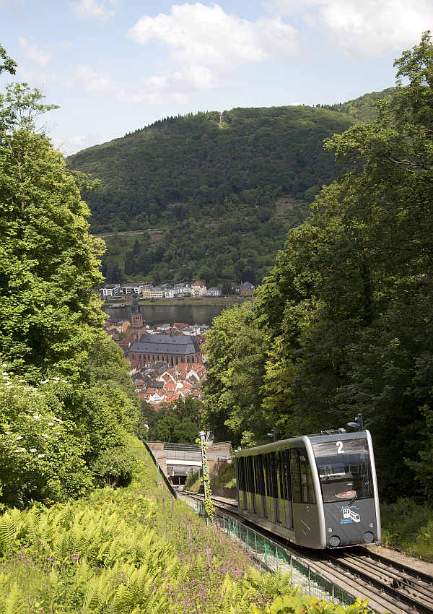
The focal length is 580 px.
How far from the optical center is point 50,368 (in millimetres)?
19375

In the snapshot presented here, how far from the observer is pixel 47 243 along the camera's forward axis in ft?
69.5

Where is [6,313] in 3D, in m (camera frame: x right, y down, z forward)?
(-6.43, 0.19, 17.72)

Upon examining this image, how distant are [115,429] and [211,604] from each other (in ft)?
57.8

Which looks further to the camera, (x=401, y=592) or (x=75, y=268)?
(x=75, y=268)

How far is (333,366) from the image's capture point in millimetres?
26156

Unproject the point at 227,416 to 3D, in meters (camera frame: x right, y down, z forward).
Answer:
(1.03, 10.09, 53.53)

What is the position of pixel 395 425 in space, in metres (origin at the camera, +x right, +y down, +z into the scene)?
(6.06, 4.01, 19.59)

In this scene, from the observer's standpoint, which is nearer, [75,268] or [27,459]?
[27,459]

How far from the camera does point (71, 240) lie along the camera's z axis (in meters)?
23.4

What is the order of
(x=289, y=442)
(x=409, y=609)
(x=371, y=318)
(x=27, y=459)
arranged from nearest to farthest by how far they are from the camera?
1. (x=409, y=609)
2. (x=27, y=459)
3. (x=289, y=442)
4. (x=371, y=318)

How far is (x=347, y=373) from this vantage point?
22.5 meters

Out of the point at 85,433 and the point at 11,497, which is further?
the point at 85,433

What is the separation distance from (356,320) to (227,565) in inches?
616

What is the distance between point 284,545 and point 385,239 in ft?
34.5

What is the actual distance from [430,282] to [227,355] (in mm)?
35504

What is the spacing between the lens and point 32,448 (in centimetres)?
1348

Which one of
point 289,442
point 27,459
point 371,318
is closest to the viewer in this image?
point 27,459

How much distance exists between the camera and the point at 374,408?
18953 millimetres

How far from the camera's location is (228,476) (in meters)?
47.8

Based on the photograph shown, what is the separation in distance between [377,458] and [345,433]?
5.92 metres

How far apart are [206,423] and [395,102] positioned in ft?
143

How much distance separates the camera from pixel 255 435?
1521 inches
